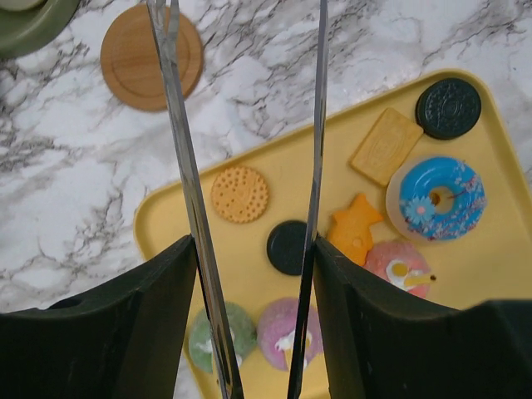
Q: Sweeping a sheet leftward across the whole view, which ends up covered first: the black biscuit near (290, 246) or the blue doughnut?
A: The blue doughnut.
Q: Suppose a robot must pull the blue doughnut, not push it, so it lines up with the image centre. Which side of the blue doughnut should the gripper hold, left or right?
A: Left.
